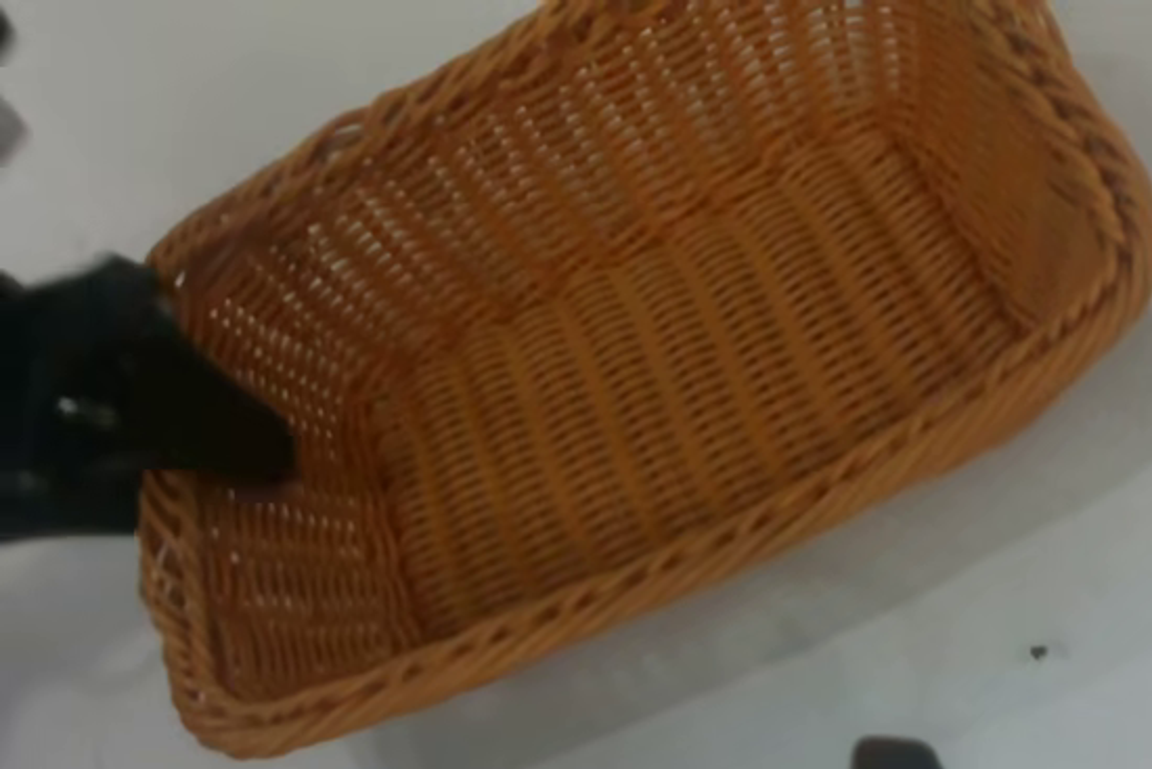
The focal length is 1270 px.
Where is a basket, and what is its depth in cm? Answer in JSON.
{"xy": [671, 355], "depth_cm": 42.5}
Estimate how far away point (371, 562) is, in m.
0.424
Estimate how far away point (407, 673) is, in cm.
30.9
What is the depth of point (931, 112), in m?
0.395
